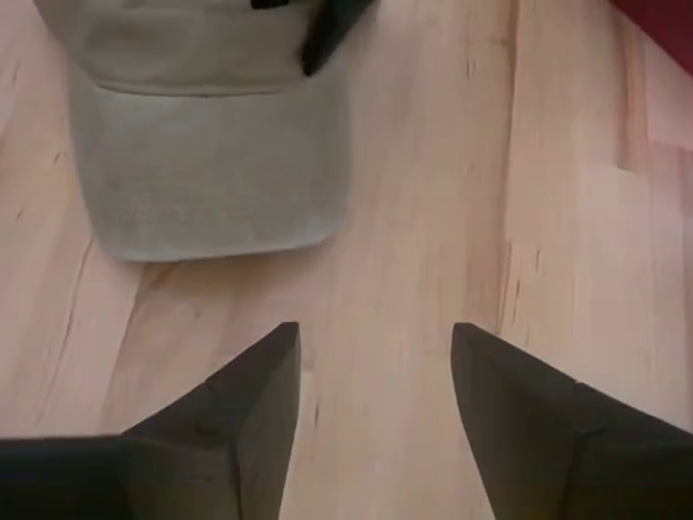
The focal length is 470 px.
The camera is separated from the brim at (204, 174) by 21 centimeters.
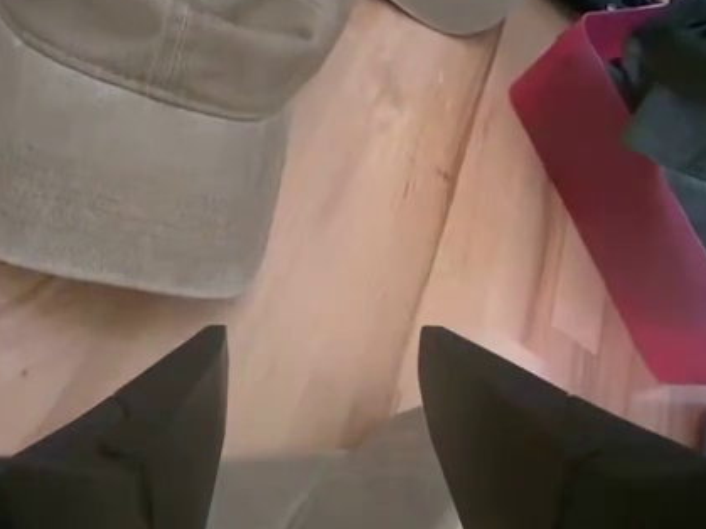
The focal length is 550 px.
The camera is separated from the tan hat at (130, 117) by 19 centimeters.
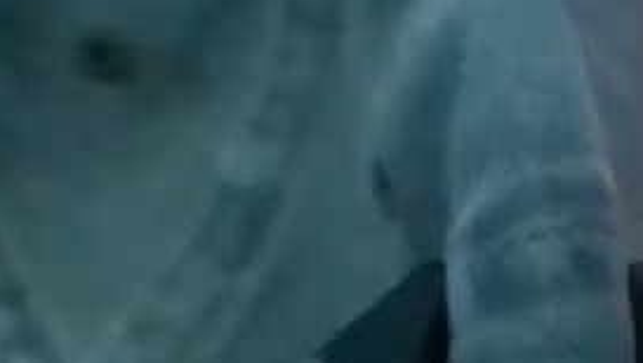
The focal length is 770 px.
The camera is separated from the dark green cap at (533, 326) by 8 centimeters.
